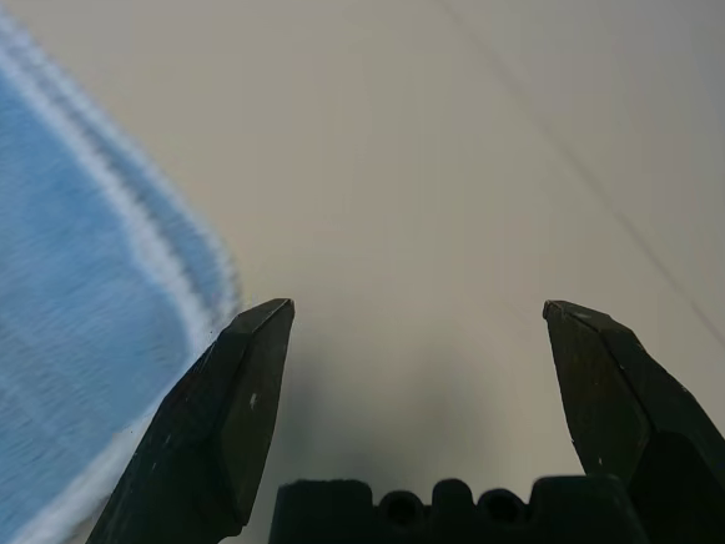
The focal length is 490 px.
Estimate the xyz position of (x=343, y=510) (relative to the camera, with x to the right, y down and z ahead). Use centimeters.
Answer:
(-0.2, 3.1, 6.3)

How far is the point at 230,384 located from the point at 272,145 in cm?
14.4

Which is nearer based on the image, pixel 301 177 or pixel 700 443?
pixel 700 443

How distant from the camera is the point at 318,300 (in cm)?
19.8

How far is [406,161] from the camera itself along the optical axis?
24.1 centimetres

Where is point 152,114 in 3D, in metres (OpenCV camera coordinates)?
(-0.080, -0.061, 0.188)

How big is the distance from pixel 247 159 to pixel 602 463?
0.165 metres

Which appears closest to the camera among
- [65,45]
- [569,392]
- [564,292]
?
[569,392]

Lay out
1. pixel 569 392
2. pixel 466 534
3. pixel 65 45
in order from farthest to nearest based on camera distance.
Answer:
pixel 65 45, pixel 569 392, pixel 466 534

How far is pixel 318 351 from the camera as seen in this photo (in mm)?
192

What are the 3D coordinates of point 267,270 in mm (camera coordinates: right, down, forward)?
(-37, -1, 192)

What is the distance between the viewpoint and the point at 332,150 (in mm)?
222

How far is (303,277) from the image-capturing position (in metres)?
0.198

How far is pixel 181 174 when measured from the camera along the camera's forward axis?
18.8 centimetres

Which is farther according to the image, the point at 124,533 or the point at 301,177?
the point at 301,177

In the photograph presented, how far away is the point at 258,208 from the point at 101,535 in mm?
147

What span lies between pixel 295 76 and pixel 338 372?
0.441 ft

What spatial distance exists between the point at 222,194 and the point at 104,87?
0.057 metres

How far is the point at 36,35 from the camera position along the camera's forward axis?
6.87 inches

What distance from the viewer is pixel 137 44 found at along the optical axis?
0.636 ft

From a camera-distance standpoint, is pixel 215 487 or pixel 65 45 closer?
pixel 215 487

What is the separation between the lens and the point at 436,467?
19.9 centimetres

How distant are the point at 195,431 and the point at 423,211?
0.178 m
